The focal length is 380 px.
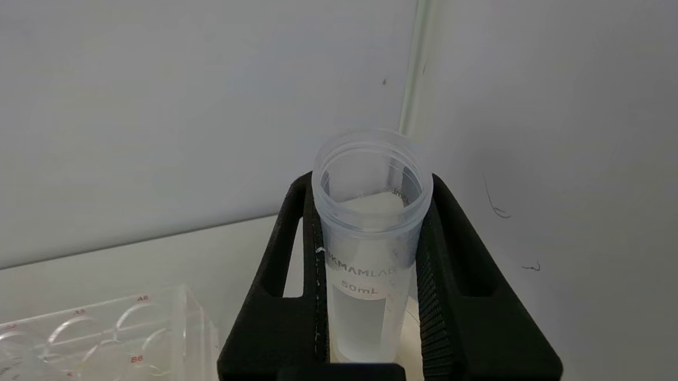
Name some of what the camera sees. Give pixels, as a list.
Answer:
- empty clear test tube (371, 239)

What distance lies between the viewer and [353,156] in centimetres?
15.6

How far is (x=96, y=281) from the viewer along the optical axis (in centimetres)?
30.9

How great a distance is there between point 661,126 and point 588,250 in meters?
0.063

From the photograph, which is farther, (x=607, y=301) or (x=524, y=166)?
(x=524, y=166)

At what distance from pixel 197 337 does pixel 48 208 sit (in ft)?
0.551

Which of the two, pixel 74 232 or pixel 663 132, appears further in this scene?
pixel 74 232

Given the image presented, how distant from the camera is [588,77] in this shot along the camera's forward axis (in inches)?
5.81

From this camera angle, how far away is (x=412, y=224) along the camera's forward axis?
5.10 inches

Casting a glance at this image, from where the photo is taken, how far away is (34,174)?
0.265 meters

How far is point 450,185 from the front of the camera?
0.285 meters

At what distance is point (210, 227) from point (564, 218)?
289mm

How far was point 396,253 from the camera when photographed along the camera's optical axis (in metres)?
0.137

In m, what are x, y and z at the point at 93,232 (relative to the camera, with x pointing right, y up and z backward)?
(-0.213, -0.036, -0.320)

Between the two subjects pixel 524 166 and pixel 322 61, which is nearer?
pixel 524 166

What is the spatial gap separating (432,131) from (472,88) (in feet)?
0.221

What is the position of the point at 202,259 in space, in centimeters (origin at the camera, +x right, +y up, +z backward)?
(-11.9, -6.0, -32.4)

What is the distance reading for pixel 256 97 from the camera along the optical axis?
26.9cm
